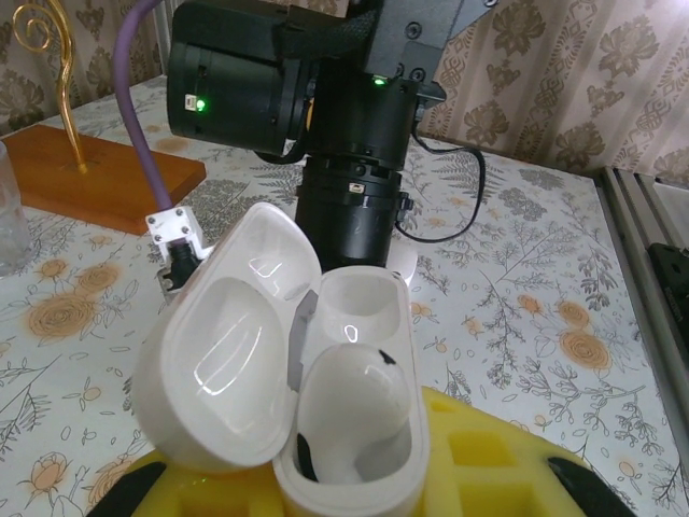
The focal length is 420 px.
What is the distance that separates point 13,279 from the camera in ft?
1.054

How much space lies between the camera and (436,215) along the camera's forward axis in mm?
465

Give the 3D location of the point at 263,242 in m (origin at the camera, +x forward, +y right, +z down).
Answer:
(0.083, -0.017, -0.003)

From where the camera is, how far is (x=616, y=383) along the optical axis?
1.026 ft

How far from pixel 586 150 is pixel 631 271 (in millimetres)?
268

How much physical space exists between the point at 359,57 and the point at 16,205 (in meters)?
0.288

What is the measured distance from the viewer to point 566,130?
618 mm

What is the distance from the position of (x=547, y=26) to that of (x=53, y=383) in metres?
0.661

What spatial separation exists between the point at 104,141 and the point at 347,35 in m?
0.398

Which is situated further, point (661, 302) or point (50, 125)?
point (50, 125)

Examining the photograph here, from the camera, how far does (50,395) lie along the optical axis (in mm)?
254

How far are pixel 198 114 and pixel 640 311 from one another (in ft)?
1.317

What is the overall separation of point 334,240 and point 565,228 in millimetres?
364

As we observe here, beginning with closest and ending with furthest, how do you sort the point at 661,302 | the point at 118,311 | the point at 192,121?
the point at 192,121 → the point at 118,311 → the point at 661,302

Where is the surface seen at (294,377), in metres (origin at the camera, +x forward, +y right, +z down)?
(0.064, -0.008, 0.018)

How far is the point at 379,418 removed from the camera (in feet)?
0.178

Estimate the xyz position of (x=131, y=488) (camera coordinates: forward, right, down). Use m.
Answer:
(0.056, -0.029, 0.031)

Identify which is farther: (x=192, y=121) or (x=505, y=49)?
(x=505, y=49)

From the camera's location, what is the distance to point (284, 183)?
1.577 ft

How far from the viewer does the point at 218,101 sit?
19.7 cm

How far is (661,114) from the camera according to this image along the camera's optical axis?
1.871 feet

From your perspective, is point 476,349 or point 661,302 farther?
point 661,302

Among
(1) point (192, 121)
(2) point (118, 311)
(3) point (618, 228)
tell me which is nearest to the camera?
(1) point (192, 121)
